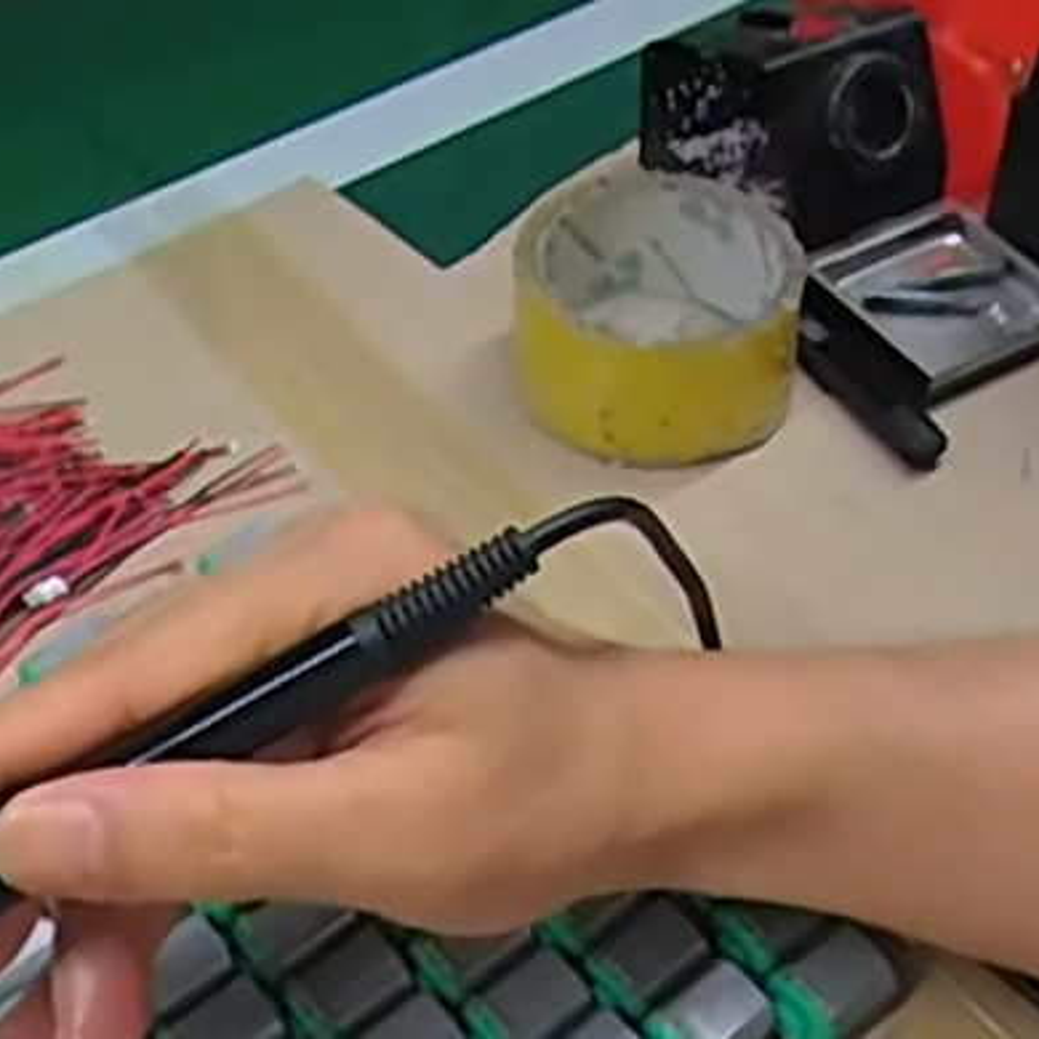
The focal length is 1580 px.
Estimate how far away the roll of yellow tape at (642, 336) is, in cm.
48.5
